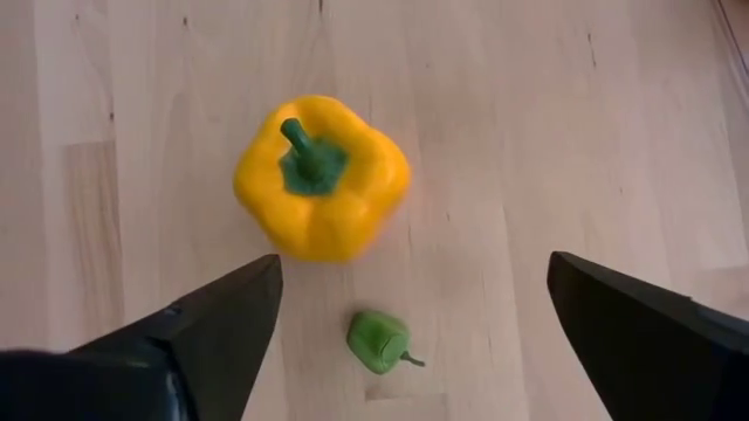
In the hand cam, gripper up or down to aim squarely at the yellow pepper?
up
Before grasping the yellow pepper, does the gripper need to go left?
Yes.
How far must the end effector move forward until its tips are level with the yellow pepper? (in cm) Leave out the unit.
5.3
